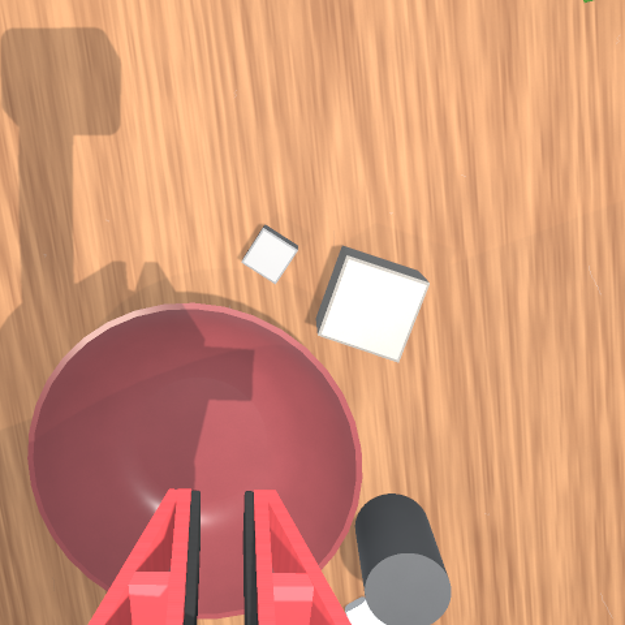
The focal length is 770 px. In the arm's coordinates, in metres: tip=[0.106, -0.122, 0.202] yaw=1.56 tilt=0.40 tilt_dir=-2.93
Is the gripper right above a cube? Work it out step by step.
Cube: at (270, 254)
Spot straight below the gripper: (274, 259)
Offset right in the picture ≈ -0.002 m
Offset up in the picture ≈ 0.002 m
Picture right, in the arm's axes = (cos(yaw), sin(yaw)) = (cos(1.56), sin(1.56)) = (0.011, 1.000)
Picture up, in the arm's axes = (-sin(yaw), cos(yaw)) = (-1.000, 0.011)
Move = offset right · picture right + offset up · picture up = -0.002 · (0.011, 1.000) + 0.002 · (-1.000, 0.011) = (-0.002, -0.002) m
New position = tip + move = (0.106, -0.122) + (-0.002, -0.002) = (0.104, -0.124) m
Distance to move = √((-0.002)² + (-0.002)²) = 0.003 m
Lined up (within 0.02 m)? 0.003 < 0.02, so yes
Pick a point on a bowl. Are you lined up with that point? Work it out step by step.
Bowl: at (195, 431)
Spot straight below the gripper: (274, 259)
Offset right in the picture ≈ -0.041 m
Offset up in the picture ≈ -0.099 m
Picture right, in the arm's axes = (cos(yaw), sin(yaw)) = (cos(1.56), sin(1.56)) = (0.011, 1.000)
Picture up, in the arm's axes = (-sin(yaw), cos(yaw)) = (-1.000, 0.011)
Move = offset right · picture right + offset up · picture up = -0.041 · (0.011, 1.000) + (-0.099) · (-1.000, 0.011) = (0.099, -0.042) m
New position = tip + move = (0.106, -0.122) + (0.099, -0.042) = (0.205, -0.164) m
Distance to move = √(0.099² + (-0.042)²) = 0.108 m
Lined up (within 0.02 m)? 0.108 ≥ 0.02, so no
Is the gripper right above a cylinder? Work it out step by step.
Cylinder: at (400, 563)
Spot straight below the gripper: (274, 259)
Offset right in the picture ≈ 0.064 m
Offset up in the picture ≈ -0.137 m
Picture right, in the arm's axes = (cos(yaw), sin(yaw)) = (cos(1.56), sin(1.56)) = (0.011, 1.000)
Picture up, in the arm's axes = (-sin(yaw), cos(yaw)) = (-1.000, 0.011)
Move = offset right · picture right + offset up · picture up = 0.064 · (0.011, 1.000) + (-0.137) · (-1.000, 0.011) = (0.138, 0.062) m
New position = tip + move = (0.106, -0.122) + (0.138, 0.062) = (0.244, -0.060) m
Distance to move = √(0.138² + 0.062²) = 0.151 m
Lined up (within 0.02 m)? 0.151 ≥ 0.02, so no
